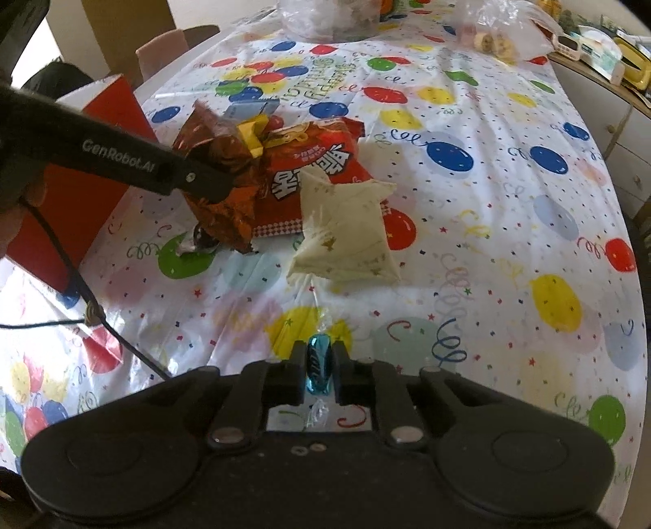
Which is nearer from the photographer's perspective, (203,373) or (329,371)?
(203,373)

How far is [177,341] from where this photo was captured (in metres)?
0.183

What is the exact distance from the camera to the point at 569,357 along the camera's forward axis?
0.483ft

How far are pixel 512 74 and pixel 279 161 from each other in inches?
17.44

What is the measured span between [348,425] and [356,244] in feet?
0.326

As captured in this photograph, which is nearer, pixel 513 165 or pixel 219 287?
pixel 219 287

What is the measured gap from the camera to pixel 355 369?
9.5 cm

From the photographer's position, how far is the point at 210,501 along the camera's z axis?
1.48 inches

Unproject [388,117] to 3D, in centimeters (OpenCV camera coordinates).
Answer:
(7.1, -16.3, 27.5)

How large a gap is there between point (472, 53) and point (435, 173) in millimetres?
387

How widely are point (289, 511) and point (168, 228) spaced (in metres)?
0.243

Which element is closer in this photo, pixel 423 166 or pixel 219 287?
pixel 219 287

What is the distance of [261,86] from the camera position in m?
0.338

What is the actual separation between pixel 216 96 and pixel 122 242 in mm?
245

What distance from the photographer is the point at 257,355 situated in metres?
0.175

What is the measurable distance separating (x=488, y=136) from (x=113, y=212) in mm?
394

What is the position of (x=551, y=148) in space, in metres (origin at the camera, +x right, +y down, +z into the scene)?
(0.263, -0.145, 0.244)

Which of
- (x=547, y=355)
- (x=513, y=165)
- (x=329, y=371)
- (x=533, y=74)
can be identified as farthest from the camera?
(x=533, y=74)

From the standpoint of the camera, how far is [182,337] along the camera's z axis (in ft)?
0.604

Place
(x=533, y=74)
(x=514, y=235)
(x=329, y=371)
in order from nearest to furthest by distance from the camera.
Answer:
(x=329, y=371), (x=514, y=235), (x=533, y=74)

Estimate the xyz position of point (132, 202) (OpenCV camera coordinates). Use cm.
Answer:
(-18.8, -7.5, 25.8)

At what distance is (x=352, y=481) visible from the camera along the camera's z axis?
45 mm

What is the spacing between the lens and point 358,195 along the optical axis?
162mm
